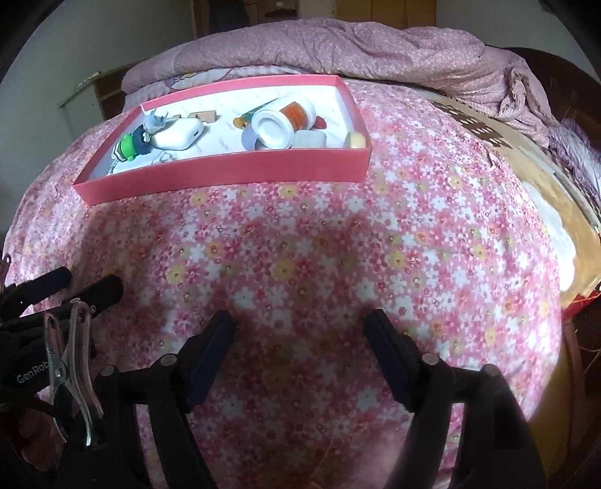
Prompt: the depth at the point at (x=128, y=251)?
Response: 0.141 m

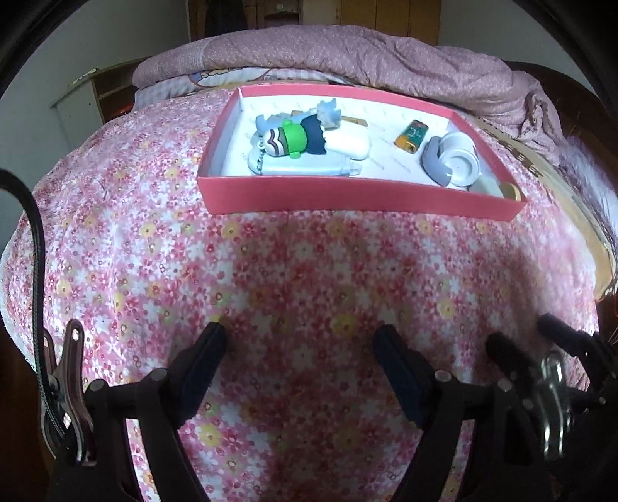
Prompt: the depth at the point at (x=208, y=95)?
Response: 0.372 m

